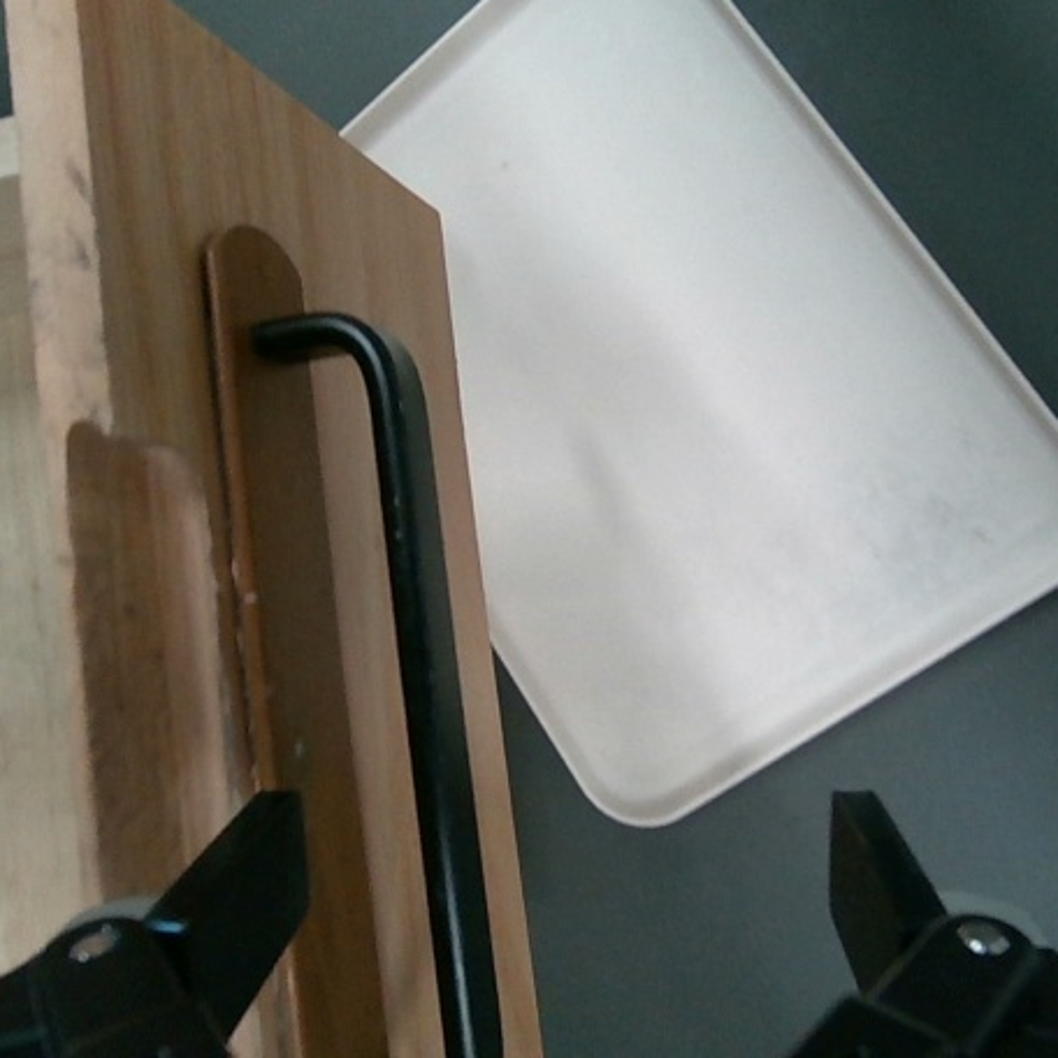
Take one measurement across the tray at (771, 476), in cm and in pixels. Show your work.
Actual size ~ 38.5 cm
Edges: (459, 24), (878, 695)
Size in pixels = sqrt((878 - 459)**2 + (695 - 24)**2) = 791 px
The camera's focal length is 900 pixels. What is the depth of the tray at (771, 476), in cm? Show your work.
Distance from the camera = focal length * actual size / size in pixels = 900 * 38.5 / 791 = 43.8 cm
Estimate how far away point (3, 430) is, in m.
0.274
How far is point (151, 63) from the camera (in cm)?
15.8
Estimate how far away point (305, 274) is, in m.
0.196
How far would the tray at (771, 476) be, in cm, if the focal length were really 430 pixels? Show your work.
Distance from the camera = focal length * actual size / size in pixels = 430 * 38.5 / 791 = 20.9 cm
